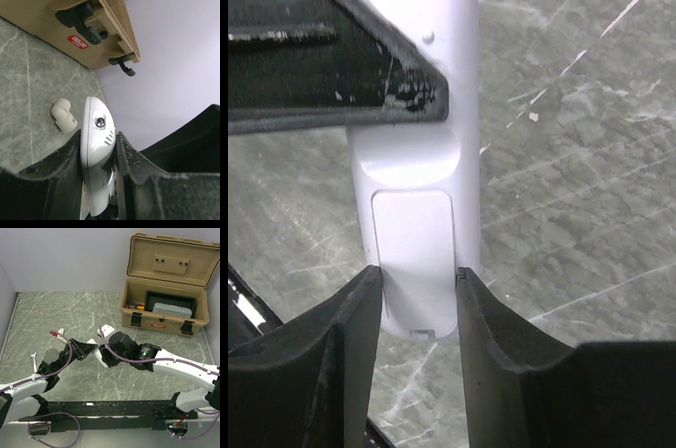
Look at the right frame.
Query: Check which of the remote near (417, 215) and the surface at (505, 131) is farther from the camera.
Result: The surface at (505, 131).
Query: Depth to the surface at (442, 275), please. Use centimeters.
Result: 14.8 cm.
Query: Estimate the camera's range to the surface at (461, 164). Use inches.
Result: 5.2 in.
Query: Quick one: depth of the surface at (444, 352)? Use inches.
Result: 12.4 in.
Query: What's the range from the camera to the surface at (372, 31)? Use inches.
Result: 4.1 in.
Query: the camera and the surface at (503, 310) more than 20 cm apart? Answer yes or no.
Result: No.
